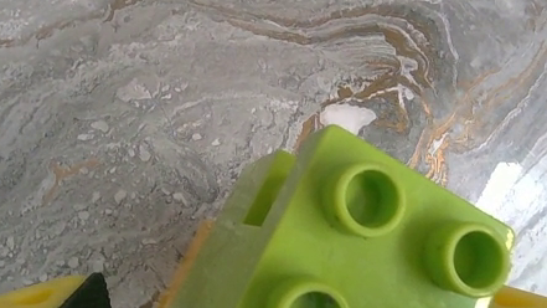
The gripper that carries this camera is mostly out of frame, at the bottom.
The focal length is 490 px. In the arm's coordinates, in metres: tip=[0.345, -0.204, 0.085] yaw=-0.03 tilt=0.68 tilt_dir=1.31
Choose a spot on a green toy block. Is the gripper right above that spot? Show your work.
Green toy block: at (335, 293)
Spot straight below the gripper: (269, 303)
Gap right in the image ≈ 0.002 m
Gap up in the image ≈ 0.006 m
Image right, in the arm's axes = (cos(yaw), sin(yaw)) = (cos(-0.03), sin(-0.03)) = (1.000, -0.030)
Image up, in the arm's axes = (-sin(yaw), cos(yaw)) = (0.030, 1.000)
Move = gap right × image right + gap up × image up = 0.002 × (1.000, -0.030) + 0.006 × (0.030, 1.000) = (0.002, 0.006) m
Target = tip + move = (0.345, -0.204) + (0.002, 0.006) = (0.347, -0.198) m
Length of the move = √(0.002² + 0.006²) = 0.006 m
Lined up (within 0.02 m)? 0.006 < 0.02, so yes
